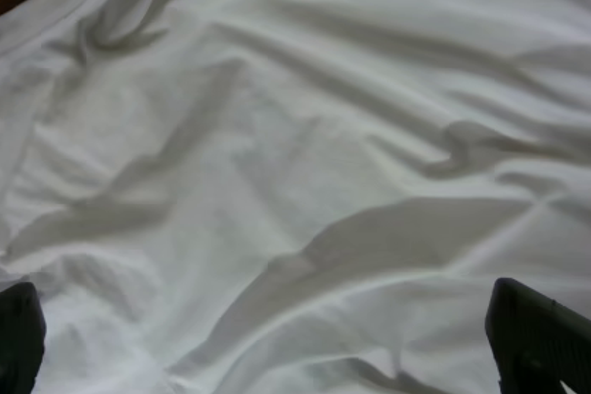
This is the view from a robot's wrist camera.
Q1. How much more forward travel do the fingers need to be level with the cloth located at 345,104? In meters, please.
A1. About 0.184 meters.

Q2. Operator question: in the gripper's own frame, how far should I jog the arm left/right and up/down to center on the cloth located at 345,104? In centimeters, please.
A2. Right 4.5 centimeters, down 2.7 centimeters.

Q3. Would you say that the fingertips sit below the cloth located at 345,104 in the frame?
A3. Yes.

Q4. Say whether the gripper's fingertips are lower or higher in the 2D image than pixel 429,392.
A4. Higher.

